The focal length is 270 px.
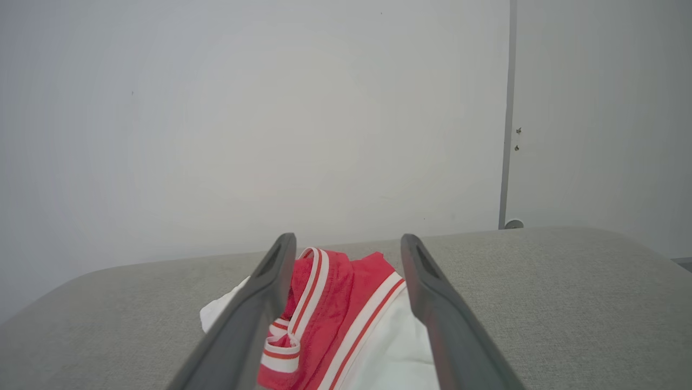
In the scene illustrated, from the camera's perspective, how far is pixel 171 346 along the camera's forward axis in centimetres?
30.8

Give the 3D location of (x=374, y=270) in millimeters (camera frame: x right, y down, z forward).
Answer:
(30, 74, 260)

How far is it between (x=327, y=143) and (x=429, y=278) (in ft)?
1.606

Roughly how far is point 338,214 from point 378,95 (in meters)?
0.264

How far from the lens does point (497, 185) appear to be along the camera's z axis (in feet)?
1.801

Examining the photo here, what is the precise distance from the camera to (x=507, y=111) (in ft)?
1.629

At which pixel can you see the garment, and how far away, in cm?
(346,320), 23.1 cm

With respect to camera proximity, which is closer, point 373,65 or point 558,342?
point 558,342

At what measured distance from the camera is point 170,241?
68.4 centimetres

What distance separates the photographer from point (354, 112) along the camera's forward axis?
0.520 m

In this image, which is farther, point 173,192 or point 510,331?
point 173,192

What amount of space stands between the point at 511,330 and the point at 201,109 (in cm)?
62.1

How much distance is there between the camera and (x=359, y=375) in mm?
210

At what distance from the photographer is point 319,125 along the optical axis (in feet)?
1.756

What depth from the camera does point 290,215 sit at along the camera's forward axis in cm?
61.6

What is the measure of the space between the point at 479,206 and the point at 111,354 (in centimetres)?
64.9

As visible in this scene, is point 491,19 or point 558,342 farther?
point 491,19

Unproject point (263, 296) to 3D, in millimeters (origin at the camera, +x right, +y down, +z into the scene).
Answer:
(-23, 29, 77)
